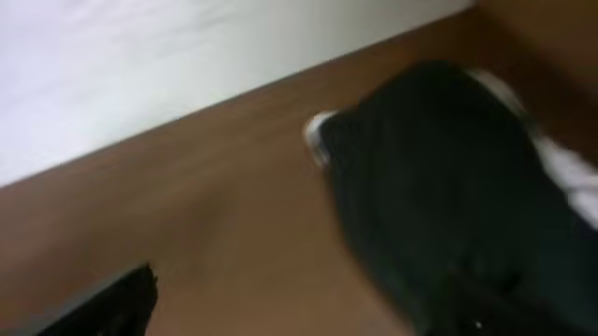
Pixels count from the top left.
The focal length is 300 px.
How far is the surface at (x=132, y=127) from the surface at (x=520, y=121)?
583 millimeters

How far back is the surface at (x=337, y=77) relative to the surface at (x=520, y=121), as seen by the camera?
96 millimeters

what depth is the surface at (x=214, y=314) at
341 millimeters

